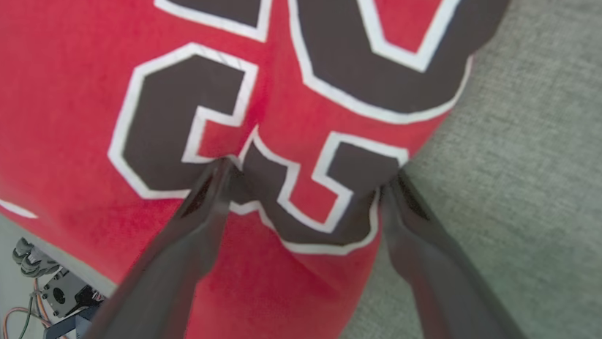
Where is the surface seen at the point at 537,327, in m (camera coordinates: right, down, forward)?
(0.060, 0.040, 0.095)

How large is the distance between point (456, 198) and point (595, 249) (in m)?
0.032

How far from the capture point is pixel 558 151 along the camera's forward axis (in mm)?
80

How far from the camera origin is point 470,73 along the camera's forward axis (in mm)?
76

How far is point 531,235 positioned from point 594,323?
0.027 metres

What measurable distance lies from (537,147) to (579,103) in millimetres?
12

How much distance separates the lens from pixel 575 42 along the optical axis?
2.85 inches

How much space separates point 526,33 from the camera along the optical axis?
74 mm

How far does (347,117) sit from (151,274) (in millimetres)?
53

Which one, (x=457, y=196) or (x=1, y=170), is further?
(x=1, y=170)

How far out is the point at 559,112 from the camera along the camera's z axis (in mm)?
77

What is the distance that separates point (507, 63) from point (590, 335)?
0.230ft

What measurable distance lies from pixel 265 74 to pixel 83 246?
98mm

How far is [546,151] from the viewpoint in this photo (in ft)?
0.265

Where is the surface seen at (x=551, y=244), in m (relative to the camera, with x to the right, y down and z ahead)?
(0.059, 0.018, 0.087)

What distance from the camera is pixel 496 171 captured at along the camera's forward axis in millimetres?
86

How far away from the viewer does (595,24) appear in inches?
2.77

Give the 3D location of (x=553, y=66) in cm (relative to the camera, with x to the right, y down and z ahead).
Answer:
(5.4, -2.2, 7.5)

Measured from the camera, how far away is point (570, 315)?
91 millimetres
